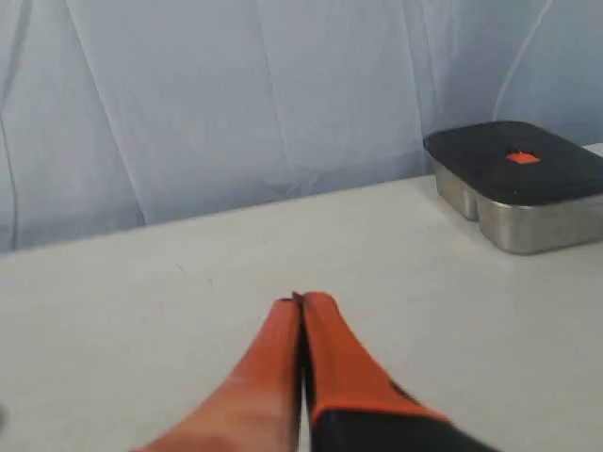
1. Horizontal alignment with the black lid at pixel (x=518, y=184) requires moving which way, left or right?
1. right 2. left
1
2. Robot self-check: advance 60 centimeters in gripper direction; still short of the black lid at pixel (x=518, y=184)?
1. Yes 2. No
2
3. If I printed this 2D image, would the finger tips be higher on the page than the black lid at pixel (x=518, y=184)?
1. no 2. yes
1
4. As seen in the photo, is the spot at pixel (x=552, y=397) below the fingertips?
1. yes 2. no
1
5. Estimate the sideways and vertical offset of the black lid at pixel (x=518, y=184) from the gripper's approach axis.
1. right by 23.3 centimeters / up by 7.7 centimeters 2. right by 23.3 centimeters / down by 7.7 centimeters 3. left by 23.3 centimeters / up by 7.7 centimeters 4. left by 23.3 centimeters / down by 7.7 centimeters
2
